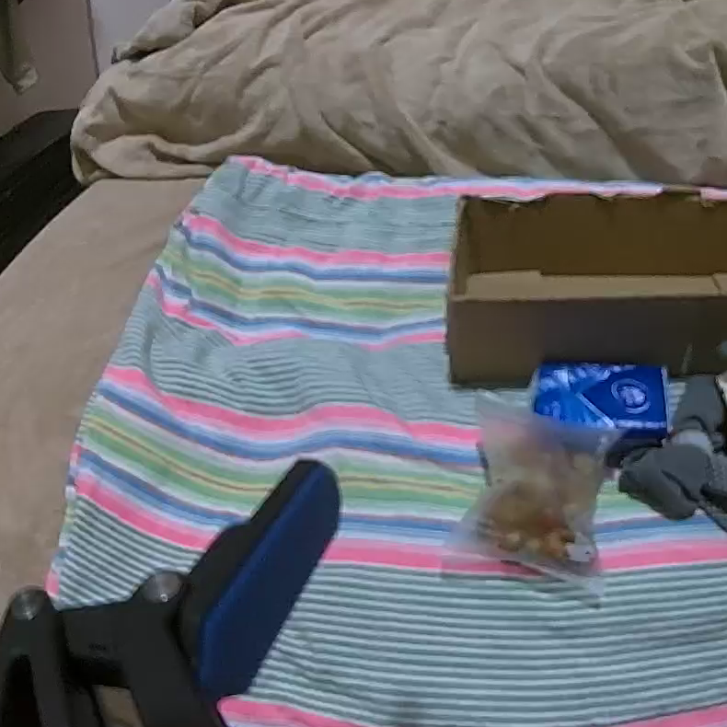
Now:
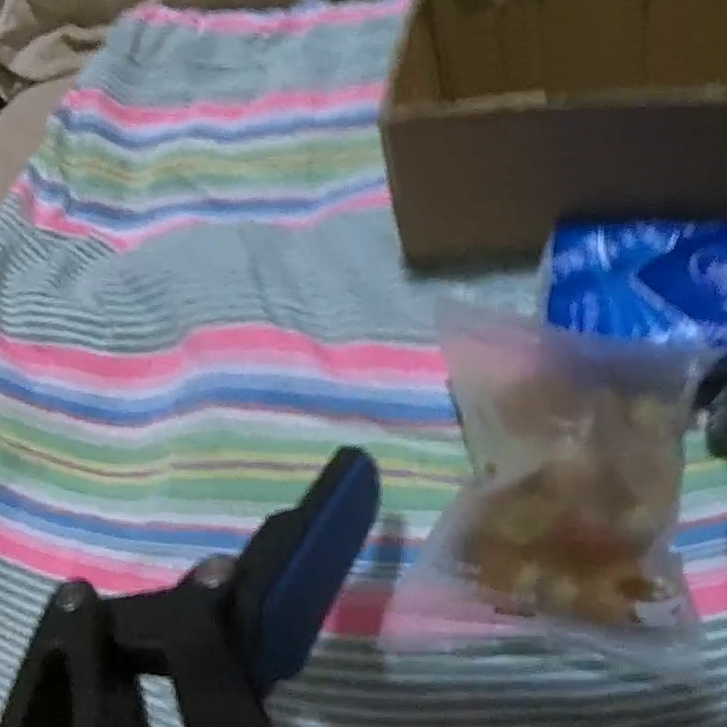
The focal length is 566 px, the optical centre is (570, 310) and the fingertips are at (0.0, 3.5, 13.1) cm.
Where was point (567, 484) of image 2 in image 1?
[538, 494]
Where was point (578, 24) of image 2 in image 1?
[565, 224]
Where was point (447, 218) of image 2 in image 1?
[479, 355]
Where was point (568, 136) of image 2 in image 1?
[549, 314]
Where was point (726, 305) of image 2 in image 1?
[628, 410]
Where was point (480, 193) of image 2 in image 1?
[500, 343]
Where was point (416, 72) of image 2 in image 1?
[460, 259]
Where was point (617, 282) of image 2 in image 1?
[571, 395]
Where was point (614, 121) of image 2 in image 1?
[575, 309]
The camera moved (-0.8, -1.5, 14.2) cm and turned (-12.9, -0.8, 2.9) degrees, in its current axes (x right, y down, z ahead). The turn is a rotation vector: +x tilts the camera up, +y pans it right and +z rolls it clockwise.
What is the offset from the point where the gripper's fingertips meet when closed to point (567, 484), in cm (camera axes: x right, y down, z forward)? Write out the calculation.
Same point in image 1: (538, 494)
Lens distortion: small
Corrected for the turn = (538, 494) rotated by (12.9, 0.8, -2.9) degrees = (553, 362)
Disparity in y = 362 - 484 = -122 px
Pixels from centre = 362 - 310 = 52 px
Depth = (focal length × move down - pixels from centre × move ahead) / disparity = (566 × (-1.5) - 52 × 14.2) / (-122) = (-849 - 738.4) / (-122) = -1587.4 / (-122) = 13.0 cm
Right of the camera = (x - centre x) × depth / focal length = (567 - 570) × 13.0 / 566 = -0.1 cm
Down from the camera = (y - centre y) × depth / focal length = (484 - 310) × 13.0 / 566 = 4.0 cm
From the fingertips = (right, down, depth) - fingertips = (-0.1, 4.0, 13.0) - (0.0, 3.5, 13.1) = (-0.1, 0.5, -0.1) cm
Is that point where the fingertips would close? yes
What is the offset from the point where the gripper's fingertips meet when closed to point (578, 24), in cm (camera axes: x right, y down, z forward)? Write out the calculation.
Same point in image 1: (565, 224)
Lens distortion: too large to triangulate
Depth ≈ 24.4 cm
Right of the camera ≈ 0.4 cm
Down from the camera ≈ -13.6 cm
From the fingertips = (right, down, depth) - fingertips = (0.4, -13.6, 24.4) - (0.0, 3.5, 13.1) = (0.4, -17.1, 11.3) cm
Is that point where the fingertips would close? no
